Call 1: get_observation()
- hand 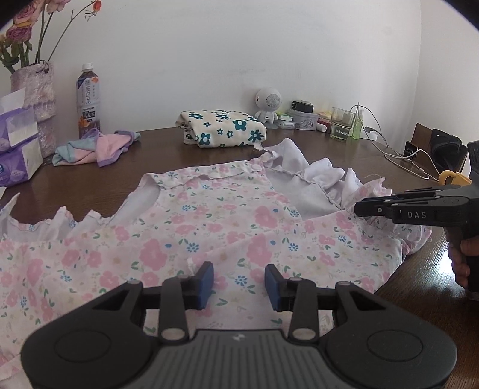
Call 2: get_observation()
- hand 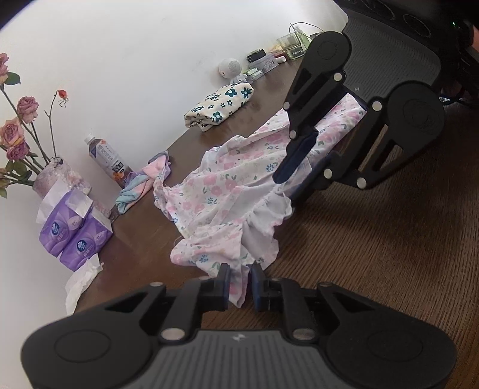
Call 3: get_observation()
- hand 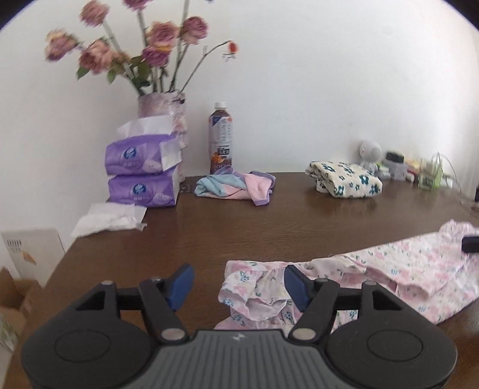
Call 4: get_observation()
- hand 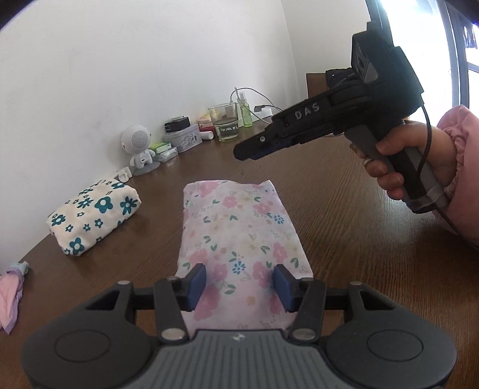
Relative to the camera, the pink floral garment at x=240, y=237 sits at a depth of 159 mm.
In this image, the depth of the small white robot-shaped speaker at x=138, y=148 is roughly 522 mm.
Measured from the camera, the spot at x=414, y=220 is 216 mm away.
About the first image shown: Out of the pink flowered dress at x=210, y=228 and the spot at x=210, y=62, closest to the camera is the pink flowered dress at x=210, y=228.
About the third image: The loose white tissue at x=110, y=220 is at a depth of 358 mm.
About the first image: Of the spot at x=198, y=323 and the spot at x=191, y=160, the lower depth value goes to the spot at x=198, y=323.
